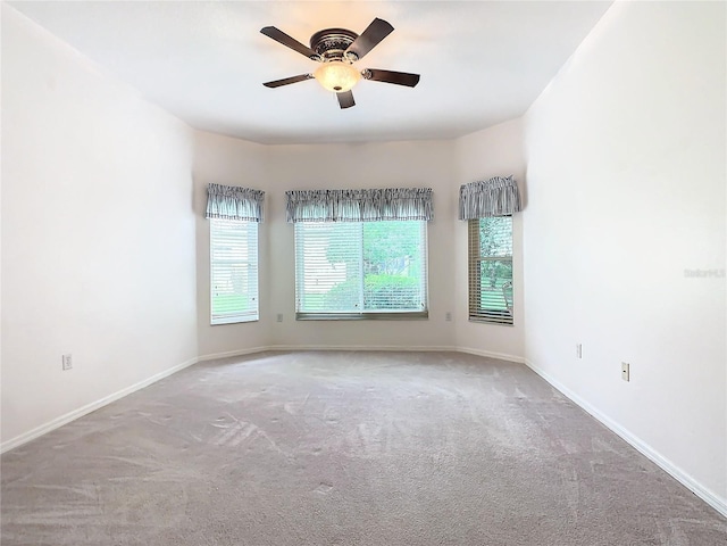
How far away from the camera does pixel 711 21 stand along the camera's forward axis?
75.2 inches

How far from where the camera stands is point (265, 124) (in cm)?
485

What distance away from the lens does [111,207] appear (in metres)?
3.63

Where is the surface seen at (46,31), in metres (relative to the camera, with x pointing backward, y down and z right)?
(-2.92, -1.65, -2.17)

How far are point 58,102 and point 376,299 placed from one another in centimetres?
384

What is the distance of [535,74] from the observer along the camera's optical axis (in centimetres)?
365

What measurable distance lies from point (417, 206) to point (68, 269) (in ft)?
12.3

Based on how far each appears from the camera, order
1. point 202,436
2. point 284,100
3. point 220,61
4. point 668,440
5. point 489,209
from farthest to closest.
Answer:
point 489,209 > point 284,100 > point 220,61 > point 202,436 > point 668,440

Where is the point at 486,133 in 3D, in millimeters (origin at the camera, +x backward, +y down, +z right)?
(-5109, -1667, 1476)

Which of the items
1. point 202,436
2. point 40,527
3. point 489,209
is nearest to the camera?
point 40,527

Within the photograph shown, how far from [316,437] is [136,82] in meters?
3.34

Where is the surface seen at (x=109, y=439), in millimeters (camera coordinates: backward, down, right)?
(-2779, 1084, -1654)

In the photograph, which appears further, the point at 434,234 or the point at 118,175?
the point at 434,234

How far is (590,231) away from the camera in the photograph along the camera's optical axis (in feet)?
10.3

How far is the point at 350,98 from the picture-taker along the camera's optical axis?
3.42 meters

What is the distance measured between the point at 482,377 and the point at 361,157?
3.13 meters

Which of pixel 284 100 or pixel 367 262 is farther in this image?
pixel 367 262

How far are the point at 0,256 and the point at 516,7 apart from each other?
355 centimetres

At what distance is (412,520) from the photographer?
1862 mm

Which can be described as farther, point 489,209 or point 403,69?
point 489,209

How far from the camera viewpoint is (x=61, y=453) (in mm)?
2580

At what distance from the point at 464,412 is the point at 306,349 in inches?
112

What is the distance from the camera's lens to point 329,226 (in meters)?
5.67
